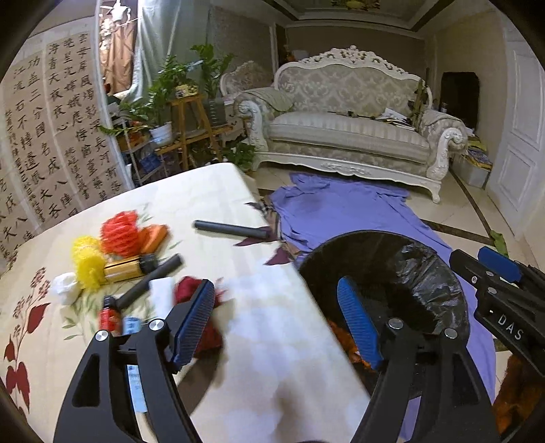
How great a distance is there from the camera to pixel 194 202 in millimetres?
308

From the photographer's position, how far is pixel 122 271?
0.608 ft

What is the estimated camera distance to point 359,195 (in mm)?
1411

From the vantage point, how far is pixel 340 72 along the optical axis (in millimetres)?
1576

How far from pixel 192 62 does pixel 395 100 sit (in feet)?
5.803

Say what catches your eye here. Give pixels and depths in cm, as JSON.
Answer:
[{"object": "table", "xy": [272, 341], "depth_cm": 14.8}]

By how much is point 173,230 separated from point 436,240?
137.4 cm

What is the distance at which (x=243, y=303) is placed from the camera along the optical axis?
0.578 ft

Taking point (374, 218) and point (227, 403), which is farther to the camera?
point (374, 218)

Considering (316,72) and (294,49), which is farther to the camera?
(294,49)

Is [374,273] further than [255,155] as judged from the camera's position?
No

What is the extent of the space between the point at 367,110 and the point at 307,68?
0.769 metres

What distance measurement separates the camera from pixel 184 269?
20.9cm

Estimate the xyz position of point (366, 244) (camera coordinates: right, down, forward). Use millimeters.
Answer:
(156, 26, 335)

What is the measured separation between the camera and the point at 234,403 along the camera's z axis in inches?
4.29

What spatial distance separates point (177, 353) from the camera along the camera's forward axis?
6.1 centimetres

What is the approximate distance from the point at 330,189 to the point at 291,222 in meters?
0.477

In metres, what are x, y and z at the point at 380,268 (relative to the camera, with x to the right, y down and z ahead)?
(0.190, 0.071, 0.340)
